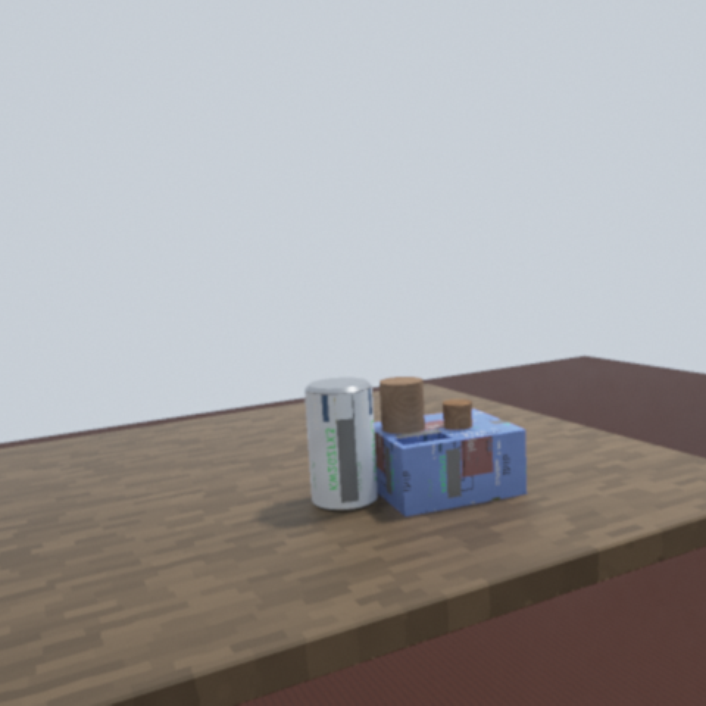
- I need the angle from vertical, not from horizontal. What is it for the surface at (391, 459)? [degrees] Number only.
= 0
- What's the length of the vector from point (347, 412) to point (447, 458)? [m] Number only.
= 0.105
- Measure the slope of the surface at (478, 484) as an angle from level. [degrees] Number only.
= 90
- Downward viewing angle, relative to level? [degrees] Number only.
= 8
